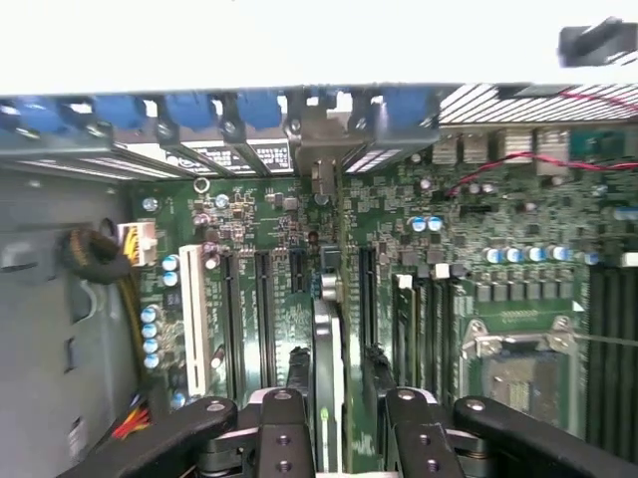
Q1. How far from the camera would you say the spot at (490, 155) is in centimeters? Number only.
A1. 22.1

Q2. How far from the camera would you say the spot at (279, 295) is in centimeters? Number only.
A2. 23.5

Q3. How far from the camera would you say the spot at (438, 360) is in centimeters? Number only.
A3. 24.1

Q4. How far from the camera would you say the spot at (361, 212) is in centimeters? Number only.
A4. 23.4

Q5. How far from the camera would you say the spot at (113, 156) is in centimeters? Number only.
A5. 13.5

Q6. How far from the camera would you say the spot at (454, 186) is in centimeters? Number only.
A6. 21.8

